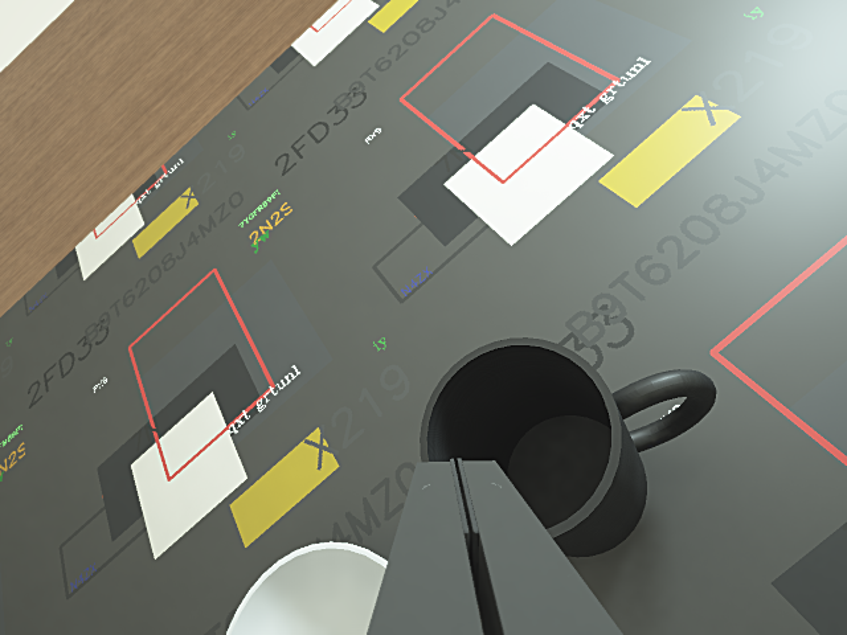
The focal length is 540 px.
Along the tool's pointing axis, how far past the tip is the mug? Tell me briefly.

Approximately 15.5 centimetres.

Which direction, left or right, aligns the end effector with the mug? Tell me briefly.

Right, that's it.

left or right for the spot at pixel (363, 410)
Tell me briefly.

From what I can see, left.

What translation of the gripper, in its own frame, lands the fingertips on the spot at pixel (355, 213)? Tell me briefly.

It's 5.2 centimetres to the left, 7.4 centimetres up and 31.8 centimetres forward.

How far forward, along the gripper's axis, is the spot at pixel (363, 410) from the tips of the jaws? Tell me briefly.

22.0 centimetres forward.

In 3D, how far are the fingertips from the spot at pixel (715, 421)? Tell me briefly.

The fingertips are 19.2 centimetres from the spot at pixel (715, 421).

